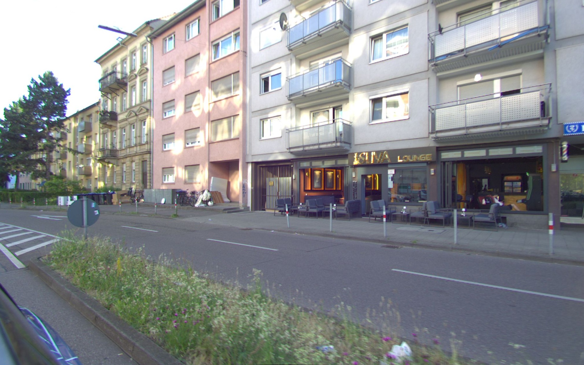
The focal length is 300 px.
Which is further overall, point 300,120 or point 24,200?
point 24,200

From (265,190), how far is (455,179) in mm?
11145

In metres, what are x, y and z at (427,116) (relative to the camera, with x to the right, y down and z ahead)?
(5.87, -2.64, 12.71)

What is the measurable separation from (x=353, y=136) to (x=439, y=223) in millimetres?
5499

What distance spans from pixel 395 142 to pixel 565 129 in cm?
559

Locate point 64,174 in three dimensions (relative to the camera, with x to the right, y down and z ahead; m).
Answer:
(-33.49, -1.07, 45.63)

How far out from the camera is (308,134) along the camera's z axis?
15610mm

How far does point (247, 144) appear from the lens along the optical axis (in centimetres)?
2003

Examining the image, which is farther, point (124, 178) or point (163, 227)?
point (124, 178)

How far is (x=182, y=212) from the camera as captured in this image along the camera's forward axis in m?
20.7

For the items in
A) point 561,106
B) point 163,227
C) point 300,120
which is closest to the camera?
point 561,106

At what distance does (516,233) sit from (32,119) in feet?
153

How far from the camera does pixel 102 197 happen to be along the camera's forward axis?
28.2m

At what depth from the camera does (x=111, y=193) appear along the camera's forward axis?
93.4 ft

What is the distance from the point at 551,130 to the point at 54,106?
143 ft

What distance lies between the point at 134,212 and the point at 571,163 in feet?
79.1

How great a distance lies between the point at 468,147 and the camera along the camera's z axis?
11926mm

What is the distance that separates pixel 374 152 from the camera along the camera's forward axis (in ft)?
46.5

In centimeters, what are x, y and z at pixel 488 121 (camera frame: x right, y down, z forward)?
(703, -203, 1058)

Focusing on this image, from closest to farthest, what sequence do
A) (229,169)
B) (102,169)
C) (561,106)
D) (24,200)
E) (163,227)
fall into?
(561,106), (163,227), (229,169), (24,200), (102,169)

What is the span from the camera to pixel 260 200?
2000 cm

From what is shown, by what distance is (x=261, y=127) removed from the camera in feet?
63.3

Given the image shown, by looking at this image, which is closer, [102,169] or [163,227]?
[163,227]
